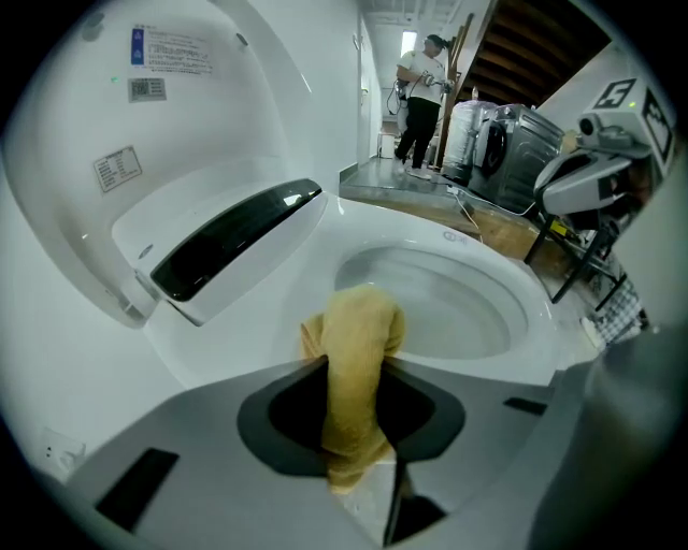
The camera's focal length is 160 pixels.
Q: Depth reading at the point at (x=316, y=141)?
Options: 1337 mm | 699 mm | 191 mm | 365 mm
A: 699 mm
Q: Guess how far the point at (x=234, y=310) is from the lens.
Options: 120 mm | 250 mm
A: 120 mm
Q: distance camera the point at (x=306, y=181)
Options: 1241 mm | 581 mm | 2650 mm | 272 mm
A: 272 mm
Q: Of the point at (x=251, y=337) and the point at (x=452, y=140), which sits deeper in the scene?
Options: the point at (x=452, y=140) | the point at (x=251, y=337)
A: the point at (x=452, y=140)
Q: Of the two, the point at (x=359, y=173) and the point at (x=313, y=153), which one is farther back?
Options: the point at (x=313, y=153) | the point at (x=359, y=173)
A: the point at (x=359, y=173)
